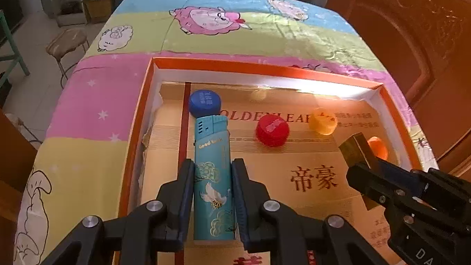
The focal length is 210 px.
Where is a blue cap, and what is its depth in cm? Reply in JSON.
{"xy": [205, 103], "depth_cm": 19.2}
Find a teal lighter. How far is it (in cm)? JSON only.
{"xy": [213, 173], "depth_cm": 11.8}
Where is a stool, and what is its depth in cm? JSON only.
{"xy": [65, 45], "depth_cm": 85.3}
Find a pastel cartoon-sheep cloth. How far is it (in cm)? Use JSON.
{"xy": [216, 24], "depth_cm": 32.0}
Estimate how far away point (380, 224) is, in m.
0.14
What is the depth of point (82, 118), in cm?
18.2
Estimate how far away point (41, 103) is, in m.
0.94
